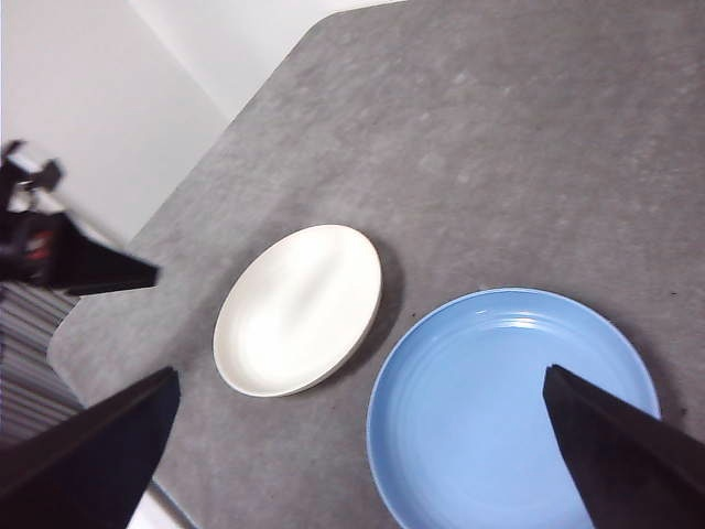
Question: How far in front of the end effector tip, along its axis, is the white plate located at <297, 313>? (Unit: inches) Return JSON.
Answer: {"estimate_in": 14.3}

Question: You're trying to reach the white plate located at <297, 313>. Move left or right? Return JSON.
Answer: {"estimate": "left"}

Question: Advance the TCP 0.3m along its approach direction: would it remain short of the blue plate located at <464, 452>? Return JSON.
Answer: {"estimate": false}

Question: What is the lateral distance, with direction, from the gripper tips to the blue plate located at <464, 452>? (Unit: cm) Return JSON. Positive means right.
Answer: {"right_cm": 7.3}

